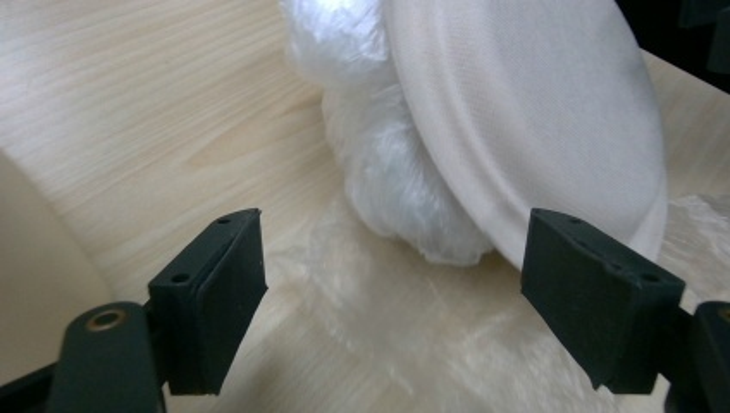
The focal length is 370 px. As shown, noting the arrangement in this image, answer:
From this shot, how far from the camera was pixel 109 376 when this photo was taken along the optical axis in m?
0.050

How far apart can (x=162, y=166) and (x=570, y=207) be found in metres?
0.157

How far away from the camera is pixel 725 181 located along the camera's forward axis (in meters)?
0.193

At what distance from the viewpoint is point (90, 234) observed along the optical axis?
0.140 metres

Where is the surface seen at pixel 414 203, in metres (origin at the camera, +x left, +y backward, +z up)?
(-0.016, -0.115, 0.001)

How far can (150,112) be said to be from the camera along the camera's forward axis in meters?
0.175

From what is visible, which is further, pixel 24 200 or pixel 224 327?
pixel 24 200

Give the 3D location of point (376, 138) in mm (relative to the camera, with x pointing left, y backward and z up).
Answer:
(-4, -106, 19)

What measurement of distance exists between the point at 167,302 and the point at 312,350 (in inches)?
2.99

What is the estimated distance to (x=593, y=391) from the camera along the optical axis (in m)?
0.133

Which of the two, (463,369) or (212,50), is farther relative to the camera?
(212,50)

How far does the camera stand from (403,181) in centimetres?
10.5

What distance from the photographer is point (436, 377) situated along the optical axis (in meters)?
0.131

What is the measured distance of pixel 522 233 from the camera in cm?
10.4

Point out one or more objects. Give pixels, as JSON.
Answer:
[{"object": "plate", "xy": [532, 110]}]

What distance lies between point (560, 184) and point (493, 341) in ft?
0.216

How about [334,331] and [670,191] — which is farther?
[670,191]

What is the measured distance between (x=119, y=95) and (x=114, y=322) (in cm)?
15.7
